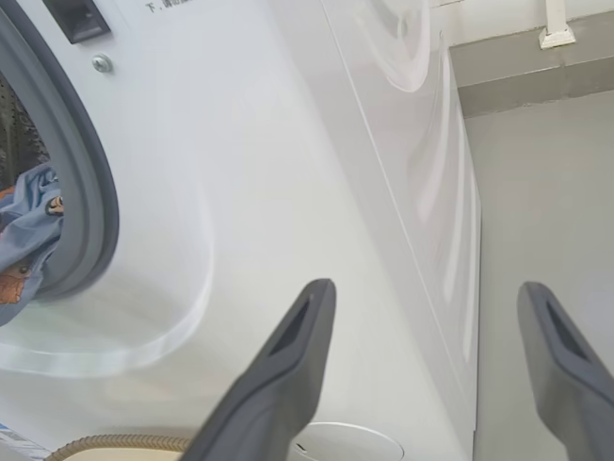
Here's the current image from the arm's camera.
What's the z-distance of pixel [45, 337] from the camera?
422 millimetres
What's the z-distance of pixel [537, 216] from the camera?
570 millimetres
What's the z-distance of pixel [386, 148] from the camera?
255 millimetres
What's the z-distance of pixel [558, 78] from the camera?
699 millimetres
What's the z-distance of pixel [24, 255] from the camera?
349 millimetres
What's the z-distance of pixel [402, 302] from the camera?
254 millimetres
